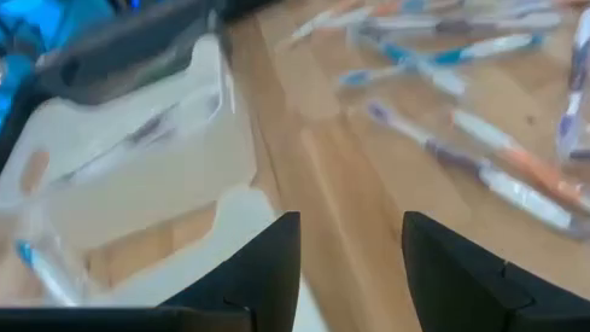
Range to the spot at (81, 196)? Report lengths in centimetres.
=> 30.9
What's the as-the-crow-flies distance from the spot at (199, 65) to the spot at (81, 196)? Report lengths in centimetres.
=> 15.2
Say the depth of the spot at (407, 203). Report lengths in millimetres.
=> 273
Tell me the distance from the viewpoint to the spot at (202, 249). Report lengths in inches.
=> 9.5
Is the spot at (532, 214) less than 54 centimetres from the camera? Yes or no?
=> yes
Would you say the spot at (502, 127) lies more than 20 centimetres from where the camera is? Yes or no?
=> yes
